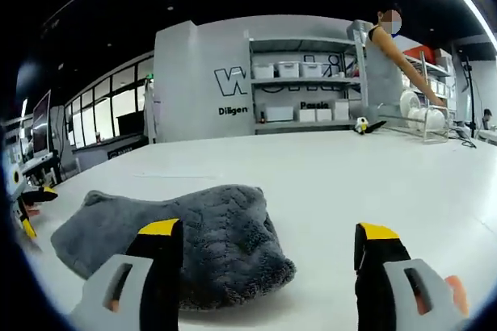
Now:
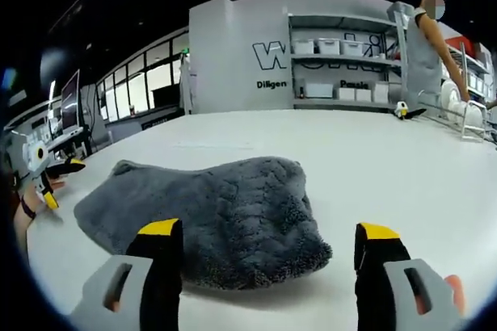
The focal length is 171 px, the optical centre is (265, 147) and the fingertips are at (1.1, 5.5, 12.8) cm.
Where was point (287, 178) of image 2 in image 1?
[247, 204]
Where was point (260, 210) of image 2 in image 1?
[225, 235]
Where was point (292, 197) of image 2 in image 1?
[253, 221]
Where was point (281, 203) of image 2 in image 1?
[243, 227]
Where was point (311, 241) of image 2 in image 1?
[273, 258]
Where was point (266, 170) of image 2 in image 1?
[227, 198]
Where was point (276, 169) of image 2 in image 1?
[237, 196]
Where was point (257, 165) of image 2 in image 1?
[218, 194]
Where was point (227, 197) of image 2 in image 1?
[193, 225]
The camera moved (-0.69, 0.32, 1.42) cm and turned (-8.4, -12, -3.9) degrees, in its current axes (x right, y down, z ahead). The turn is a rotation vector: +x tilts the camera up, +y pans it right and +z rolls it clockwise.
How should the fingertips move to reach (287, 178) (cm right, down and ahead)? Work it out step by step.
Match in image 1: (247, 204)
Lens distortion: small
Corrected for the turn = (247, 204) rotated by (8.4, 12, 3.9) degrees = (280, 177)
Shift in x = 280 - 287 = -7 px, too small to triangulate
Estimated depth ≈ 18.3 cm
Right of the camera = (x - centre x) * depth / focal length = (287 - 265) * 18.3 / 171 = 2.4 cm
Down from the camera = (y - centre y) * depth / focal length = (178 - 147) * 18.3 / 171 = 3.3 cm
From the fingertips = (right, down, depth) - fingertips = (2.4, 3.3, 18.3) - (1.1, 5.5, 12.8) = (1.3, -2.2, 5.5) cm
If I closed now, would that point be between the fingertips? no
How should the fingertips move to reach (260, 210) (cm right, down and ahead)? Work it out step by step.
Match in image 1: (225, 235)
Lens distortion: too large to triangulate
Estimated depth ≈ 14.1 cm
Right of the camera ≈ -0.4 cm
Down from the camera ≈ 5.5 cm
From the fingertips = (right, down, depth) - fingertips = (-0.4, 5.5, 14.1) - (1.1, 5.5, 12.8) = (-1.5, 0.0, 1.3) cm
If I closed now, would that point be between the fingertips? maybe
